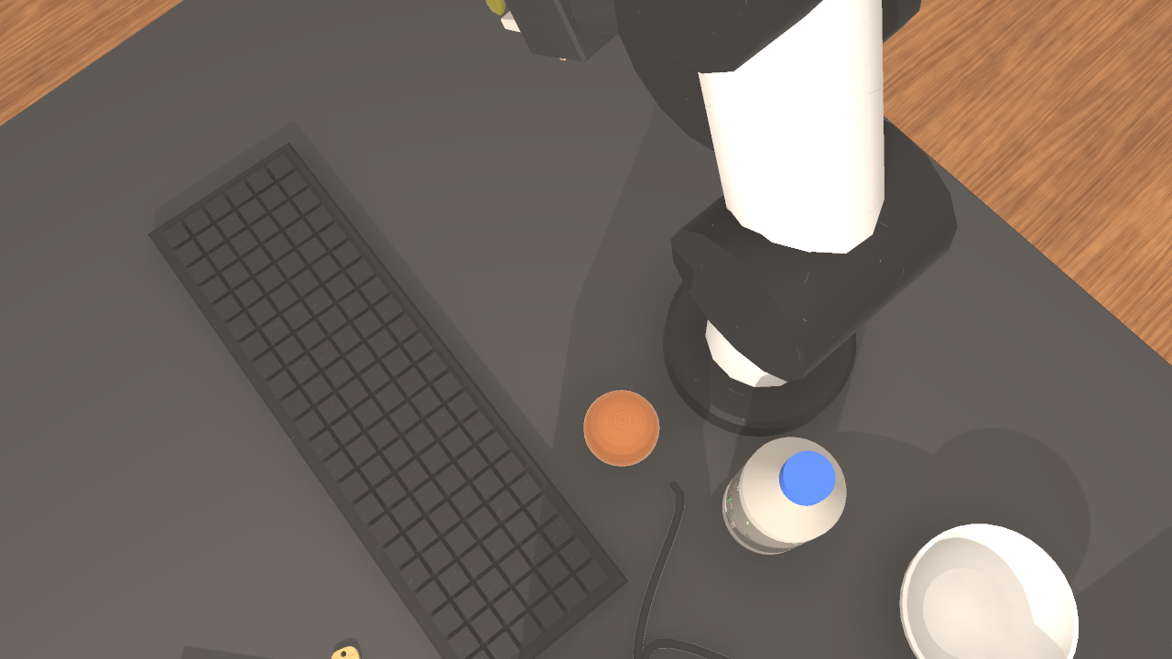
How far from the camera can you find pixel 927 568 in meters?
0.65

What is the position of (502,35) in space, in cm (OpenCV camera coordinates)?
(-7.1, -25.0, 80.0)

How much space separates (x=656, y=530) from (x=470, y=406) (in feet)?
0.53

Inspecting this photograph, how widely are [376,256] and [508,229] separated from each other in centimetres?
10.4

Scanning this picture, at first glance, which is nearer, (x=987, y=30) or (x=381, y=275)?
(x=381, y=275)

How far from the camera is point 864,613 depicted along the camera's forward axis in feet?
2.13

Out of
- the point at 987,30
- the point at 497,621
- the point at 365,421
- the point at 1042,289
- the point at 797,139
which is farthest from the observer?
the point at 987,30

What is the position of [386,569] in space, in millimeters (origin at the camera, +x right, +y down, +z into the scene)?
(-137, 166, 648)

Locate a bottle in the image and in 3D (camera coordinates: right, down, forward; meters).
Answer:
(784, 496), at (0.117, 0.098, 0.553)

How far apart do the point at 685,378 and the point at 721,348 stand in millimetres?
41

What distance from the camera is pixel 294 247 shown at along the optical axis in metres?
0.72

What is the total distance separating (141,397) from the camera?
0.70m

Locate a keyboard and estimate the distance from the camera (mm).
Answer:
(386, 416), 682 mm

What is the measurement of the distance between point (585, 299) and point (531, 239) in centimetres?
6.6

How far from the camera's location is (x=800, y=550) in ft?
2.18

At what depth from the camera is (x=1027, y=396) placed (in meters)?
0.70

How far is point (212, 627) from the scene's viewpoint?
65.1 cm

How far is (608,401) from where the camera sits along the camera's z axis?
2.131ft

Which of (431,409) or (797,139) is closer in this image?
(797,139)
